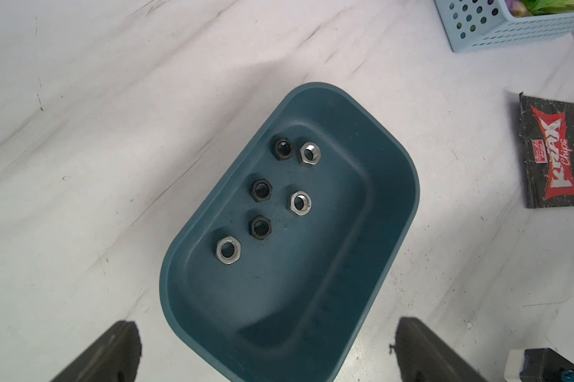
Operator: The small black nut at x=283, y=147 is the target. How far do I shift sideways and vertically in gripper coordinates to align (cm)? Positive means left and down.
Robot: (-2.7, 3.5)
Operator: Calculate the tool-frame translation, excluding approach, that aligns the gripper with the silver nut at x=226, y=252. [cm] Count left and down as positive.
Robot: (3.1, 10.8)
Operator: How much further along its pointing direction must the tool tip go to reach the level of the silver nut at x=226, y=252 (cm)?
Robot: 15.4
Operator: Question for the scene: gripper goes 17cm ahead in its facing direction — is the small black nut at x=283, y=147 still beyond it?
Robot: Yep.
